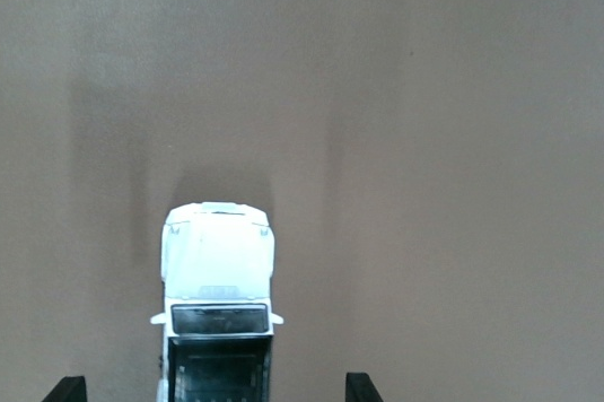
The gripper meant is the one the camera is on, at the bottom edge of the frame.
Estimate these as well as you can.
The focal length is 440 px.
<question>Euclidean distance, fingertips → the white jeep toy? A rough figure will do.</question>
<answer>Roughly 2cm.</answer>
